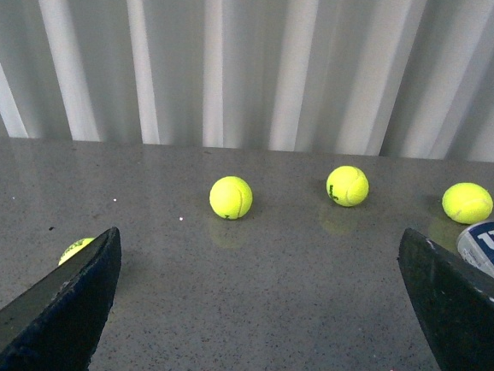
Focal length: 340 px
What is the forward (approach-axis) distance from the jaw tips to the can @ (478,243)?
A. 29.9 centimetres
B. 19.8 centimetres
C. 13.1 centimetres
B.
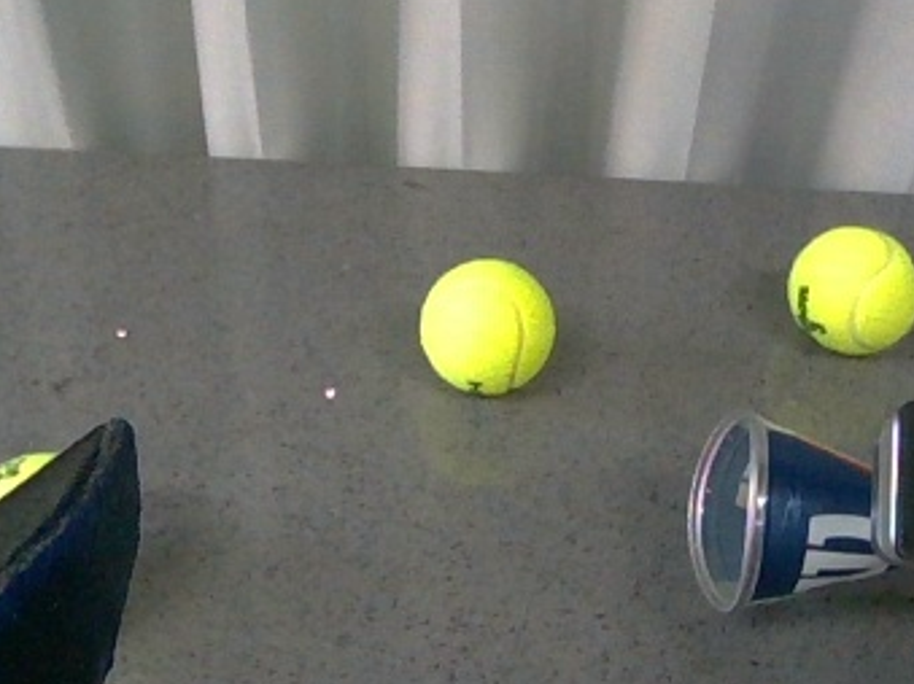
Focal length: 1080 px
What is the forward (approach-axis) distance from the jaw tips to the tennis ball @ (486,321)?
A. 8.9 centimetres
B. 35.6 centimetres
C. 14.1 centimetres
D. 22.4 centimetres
B.
